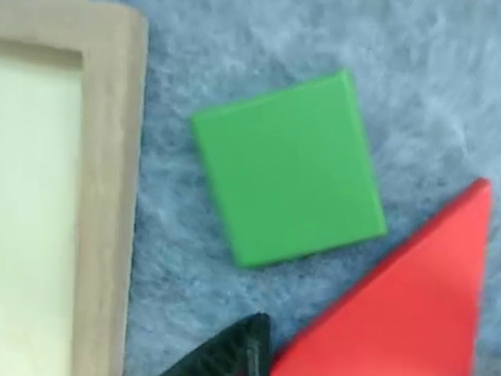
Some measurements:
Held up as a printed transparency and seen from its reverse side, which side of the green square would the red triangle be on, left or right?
Left

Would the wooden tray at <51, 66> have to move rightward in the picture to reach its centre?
Yes

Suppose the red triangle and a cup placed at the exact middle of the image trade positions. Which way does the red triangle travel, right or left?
Left

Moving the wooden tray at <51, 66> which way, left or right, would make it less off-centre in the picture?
Right

